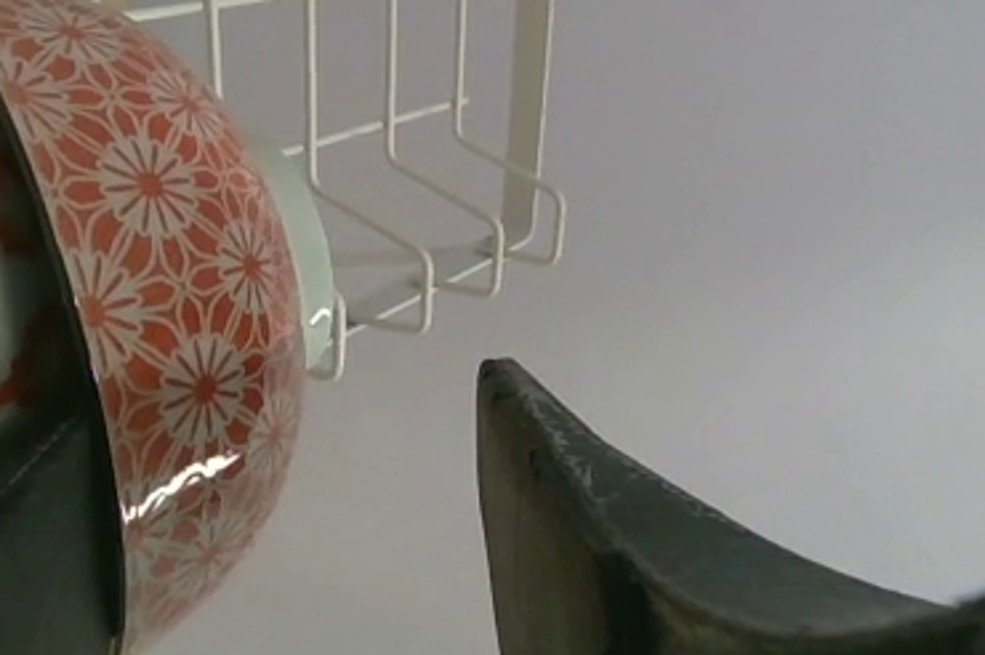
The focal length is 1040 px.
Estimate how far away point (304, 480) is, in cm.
61.9
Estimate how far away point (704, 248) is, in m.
0.630
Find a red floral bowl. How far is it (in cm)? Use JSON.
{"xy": [166, 254], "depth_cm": 13.0}
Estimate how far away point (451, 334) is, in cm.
62.7
